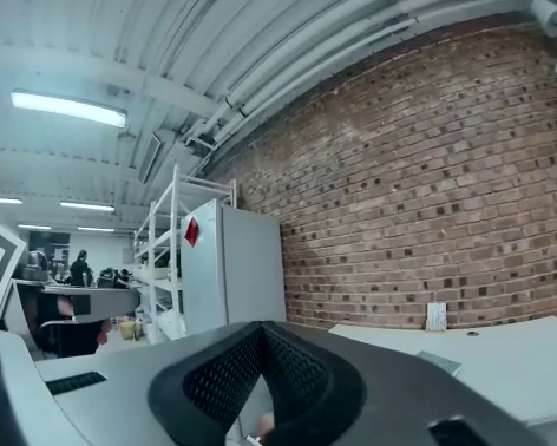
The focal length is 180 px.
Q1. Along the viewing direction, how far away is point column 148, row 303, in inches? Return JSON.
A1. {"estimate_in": 64.6}

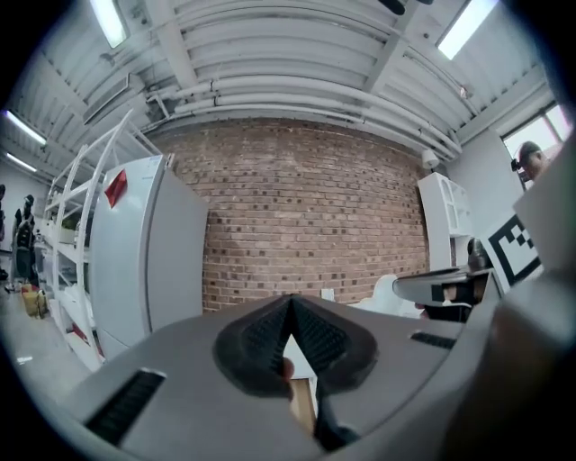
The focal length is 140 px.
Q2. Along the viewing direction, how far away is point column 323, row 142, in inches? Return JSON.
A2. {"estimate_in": 45.9}

